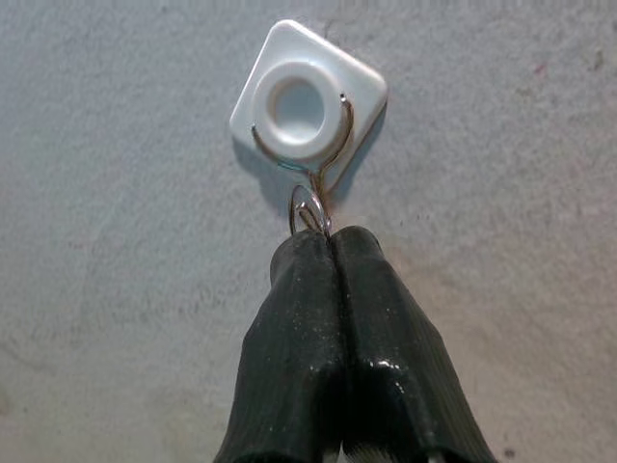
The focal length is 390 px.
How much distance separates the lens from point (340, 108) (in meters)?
0.107

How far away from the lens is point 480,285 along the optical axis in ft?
0.395

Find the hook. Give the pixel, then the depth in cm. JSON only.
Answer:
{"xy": [308, 105], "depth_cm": 11.1}

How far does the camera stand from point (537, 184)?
0.349 feet

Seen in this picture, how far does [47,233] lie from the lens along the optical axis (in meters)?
0.171

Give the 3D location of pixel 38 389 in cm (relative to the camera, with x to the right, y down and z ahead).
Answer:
(-14.5, 8.5, 20.7)

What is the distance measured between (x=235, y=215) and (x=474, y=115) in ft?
0.270

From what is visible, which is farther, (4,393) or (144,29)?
(4,393)

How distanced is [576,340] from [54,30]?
0.680 feet

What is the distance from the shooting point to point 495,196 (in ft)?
0.363

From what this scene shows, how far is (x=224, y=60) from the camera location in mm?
123

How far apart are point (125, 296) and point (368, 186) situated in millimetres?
115

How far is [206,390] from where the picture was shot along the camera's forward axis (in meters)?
0.167

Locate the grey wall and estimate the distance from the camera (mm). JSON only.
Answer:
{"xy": [117, 290], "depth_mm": 167}

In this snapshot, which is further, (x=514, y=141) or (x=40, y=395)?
(x=40, y=395)

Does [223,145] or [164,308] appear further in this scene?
[164,308]

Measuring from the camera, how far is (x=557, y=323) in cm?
11.7

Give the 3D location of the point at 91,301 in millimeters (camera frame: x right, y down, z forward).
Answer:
(-98, 33, 174)

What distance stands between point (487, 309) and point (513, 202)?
35 millimetres
